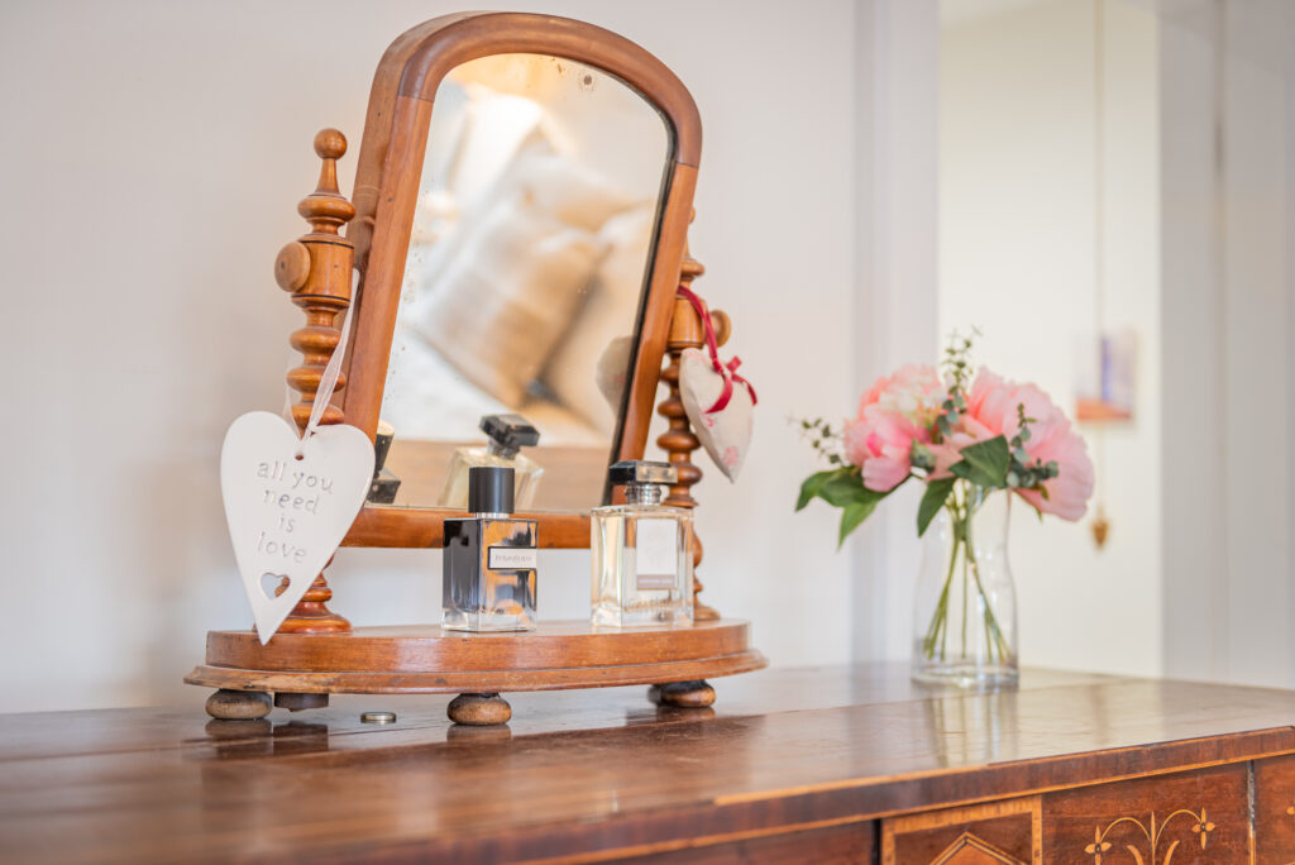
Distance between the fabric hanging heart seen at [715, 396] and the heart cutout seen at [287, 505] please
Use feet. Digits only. 1.2
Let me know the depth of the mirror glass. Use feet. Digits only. 4.4
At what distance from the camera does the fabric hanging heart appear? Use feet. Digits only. 4.6
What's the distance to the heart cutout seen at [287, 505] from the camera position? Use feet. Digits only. 3.9
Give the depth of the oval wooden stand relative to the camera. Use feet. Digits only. 3.9
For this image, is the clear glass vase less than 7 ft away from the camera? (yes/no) Yes.
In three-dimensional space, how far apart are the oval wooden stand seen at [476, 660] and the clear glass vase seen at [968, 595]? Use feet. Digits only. 1.7
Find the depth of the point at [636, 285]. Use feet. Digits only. 4.6
